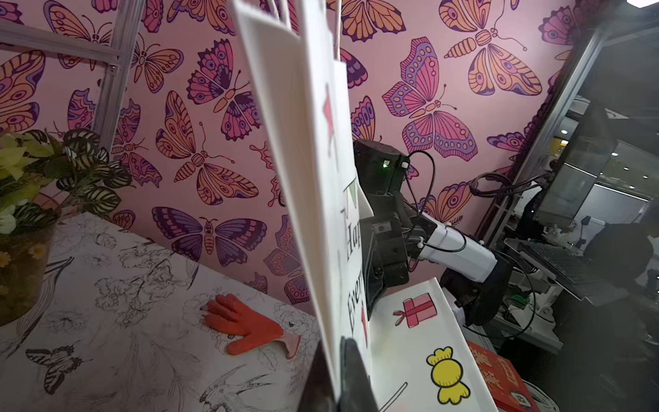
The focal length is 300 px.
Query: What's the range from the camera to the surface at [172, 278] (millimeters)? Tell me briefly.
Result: The camera is 750 millimeters from the surface at [172, 278].
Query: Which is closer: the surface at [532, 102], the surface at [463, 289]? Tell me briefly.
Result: I'd say the surface at [463, 289].
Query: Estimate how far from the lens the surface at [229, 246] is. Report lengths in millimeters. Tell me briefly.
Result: Depth: 858 millimeters.
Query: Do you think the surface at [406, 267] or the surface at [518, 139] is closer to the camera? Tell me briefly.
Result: I'd say the surface at [406, 267].
